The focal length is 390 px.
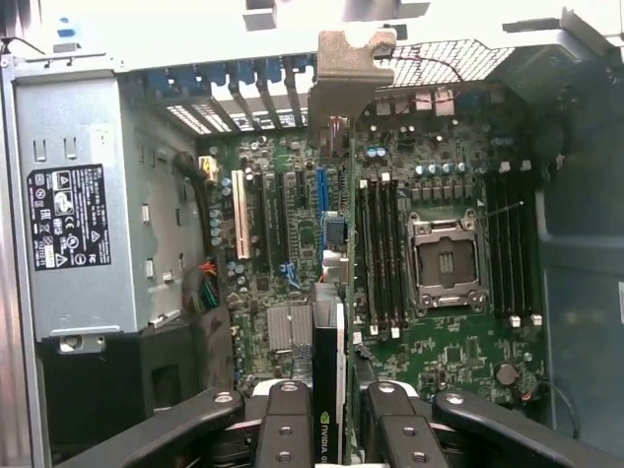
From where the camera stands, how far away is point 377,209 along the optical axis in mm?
379

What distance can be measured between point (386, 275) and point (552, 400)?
200mm

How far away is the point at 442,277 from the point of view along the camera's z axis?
1.240 feet

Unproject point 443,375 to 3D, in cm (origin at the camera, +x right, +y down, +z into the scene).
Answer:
(12.6, 13.7, 37.0)

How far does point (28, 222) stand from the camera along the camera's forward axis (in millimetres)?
245

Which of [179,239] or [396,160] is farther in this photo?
[396,160]

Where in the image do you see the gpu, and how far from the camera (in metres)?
[327,343], 0.123 metres

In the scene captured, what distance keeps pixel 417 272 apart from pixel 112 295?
10.42 inches

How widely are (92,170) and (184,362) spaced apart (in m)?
0.141

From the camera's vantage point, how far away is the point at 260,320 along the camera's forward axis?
38.7 centimetres

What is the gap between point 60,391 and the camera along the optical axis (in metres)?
0.243

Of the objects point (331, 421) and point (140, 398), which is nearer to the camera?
point (331, 421)

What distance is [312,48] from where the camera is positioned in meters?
0.235

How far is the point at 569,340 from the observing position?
0.340 metres

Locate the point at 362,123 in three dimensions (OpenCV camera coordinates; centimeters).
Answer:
(5.0, -10.9, 38.3)

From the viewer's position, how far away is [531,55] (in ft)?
0.918

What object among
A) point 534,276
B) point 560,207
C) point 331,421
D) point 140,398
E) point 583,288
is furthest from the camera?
point 534,276

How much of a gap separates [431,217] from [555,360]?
0.585 ft
